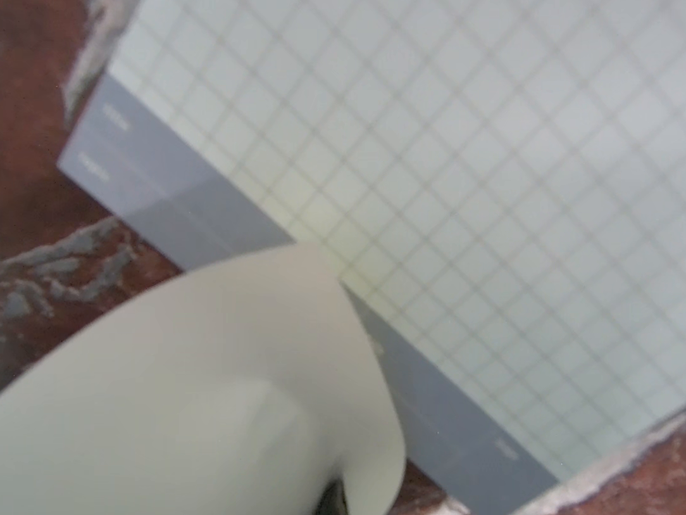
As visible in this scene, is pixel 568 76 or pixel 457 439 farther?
pixel 457 439

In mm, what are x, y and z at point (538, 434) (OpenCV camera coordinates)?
(31, 27, 68)

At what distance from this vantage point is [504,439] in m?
0.069

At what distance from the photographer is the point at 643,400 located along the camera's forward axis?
6.3cm

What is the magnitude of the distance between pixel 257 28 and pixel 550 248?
0.149 feet

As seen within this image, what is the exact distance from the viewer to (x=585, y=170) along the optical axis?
0.173 feet

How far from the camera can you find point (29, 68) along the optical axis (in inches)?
2.75

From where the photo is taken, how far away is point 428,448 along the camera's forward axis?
0.072 meters

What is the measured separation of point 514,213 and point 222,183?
4.0 centimetres

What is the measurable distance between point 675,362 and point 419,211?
43mm

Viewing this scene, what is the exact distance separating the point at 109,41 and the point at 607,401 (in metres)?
0.092

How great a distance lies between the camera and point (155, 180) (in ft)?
0.200

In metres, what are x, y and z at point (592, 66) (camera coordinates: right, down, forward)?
(0.028, -0.020, 0.048)

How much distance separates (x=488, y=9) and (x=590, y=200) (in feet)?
0.083

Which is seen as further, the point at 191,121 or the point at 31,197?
the point at 31,197

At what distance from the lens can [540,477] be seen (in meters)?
0.071

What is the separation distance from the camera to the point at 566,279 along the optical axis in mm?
58

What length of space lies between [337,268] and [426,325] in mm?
16

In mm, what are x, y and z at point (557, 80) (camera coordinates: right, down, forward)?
(25, -19, 49)

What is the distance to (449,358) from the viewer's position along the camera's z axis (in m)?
0.065
